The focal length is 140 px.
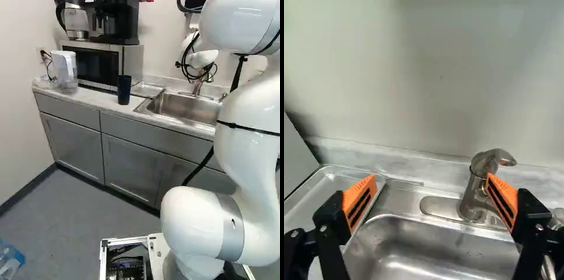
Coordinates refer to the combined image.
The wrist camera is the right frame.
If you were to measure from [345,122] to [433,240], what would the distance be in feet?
1.363

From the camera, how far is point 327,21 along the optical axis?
28.0 cm

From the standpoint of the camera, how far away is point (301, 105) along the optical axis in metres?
0.419

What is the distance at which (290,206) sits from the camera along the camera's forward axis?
37.3 centimetres

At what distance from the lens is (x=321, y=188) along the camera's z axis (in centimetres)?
43.3

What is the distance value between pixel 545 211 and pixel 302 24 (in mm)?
489

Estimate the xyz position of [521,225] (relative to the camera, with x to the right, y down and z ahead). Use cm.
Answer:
(7.8, 6.9, 10.4)

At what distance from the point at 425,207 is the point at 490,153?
241 mm

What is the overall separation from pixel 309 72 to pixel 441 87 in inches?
12.72

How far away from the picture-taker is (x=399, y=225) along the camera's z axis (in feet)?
1.204

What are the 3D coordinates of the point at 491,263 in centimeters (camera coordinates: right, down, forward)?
(18.2, 33.4, 34.7)

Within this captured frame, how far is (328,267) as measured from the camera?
3.11 inches

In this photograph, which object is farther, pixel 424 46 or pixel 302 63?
pixel 302 63

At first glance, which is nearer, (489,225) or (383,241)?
(489,225)

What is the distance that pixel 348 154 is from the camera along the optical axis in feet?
1.507

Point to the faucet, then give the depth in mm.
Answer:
(473,198), 271 mm

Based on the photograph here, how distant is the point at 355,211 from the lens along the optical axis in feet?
0.435

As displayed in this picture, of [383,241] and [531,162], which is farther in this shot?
[383,241]
